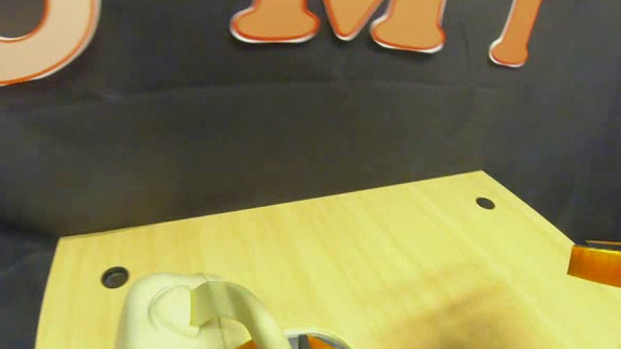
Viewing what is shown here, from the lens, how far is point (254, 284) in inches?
21.76

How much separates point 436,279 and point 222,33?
60.5cm

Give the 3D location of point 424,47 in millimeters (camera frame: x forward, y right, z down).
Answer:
(524, 200, -255)

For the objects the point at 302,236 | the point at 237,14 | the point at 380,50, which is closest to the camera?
the point at 237,14

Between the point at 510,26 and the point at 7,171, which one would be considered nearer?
the point at 7,171

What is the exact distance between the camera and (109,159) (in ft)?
1.583

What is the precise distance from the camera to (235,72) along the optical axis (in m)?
0.462

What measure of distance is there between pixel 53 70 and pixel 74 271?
0.437 meters

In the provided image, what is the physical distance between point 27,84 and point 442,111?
741 mm

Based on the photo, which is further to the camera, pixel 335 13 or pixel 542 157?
pixel 542 157

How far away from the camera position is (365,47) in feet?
1.633

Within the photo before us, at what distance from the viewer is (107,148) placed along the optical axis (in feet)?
1.537

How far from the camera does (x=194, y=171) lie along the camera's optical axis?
1.859ft

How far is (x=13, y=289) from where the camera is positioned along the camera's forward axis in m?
0.487

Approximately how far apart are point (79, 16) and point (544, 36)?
0.822 metres

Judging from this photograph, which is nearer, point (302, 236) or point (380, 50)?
point (380, 50)

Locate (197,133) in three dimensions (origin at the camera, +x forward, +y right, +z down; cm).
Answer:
(51.4, -18.1, -7.8)

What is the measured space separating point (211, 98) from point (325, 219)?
0.395m

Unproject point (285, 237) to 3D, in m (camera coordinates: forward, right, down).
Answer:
(0.669, -0.050, 0.146)

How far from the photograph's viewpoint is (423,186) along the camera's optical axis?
88.0cm

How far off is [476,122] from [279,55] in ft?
1.591

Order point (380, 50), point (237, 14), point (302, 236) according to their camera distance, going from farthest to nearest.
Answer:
point (302, 236)
point (380, 50)
point (237, 14)

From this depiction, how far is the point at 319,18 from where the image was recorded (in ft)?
1.430
